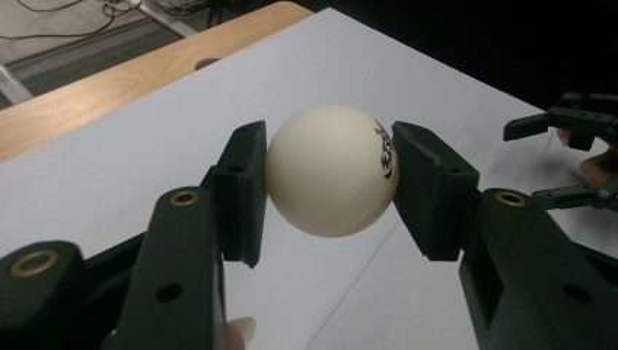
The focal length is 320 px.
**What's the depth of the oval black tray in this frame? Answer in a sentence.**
The camera can't see the oval black tray from here.

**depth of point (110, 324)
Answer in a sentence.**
The depth of point (110, 324) is 6.6 cm.

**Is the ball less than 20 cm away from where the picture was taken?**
Yes

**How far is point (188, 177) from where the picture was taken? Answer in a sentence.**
Point (188, 177) sits 29.4 cm from the camera.

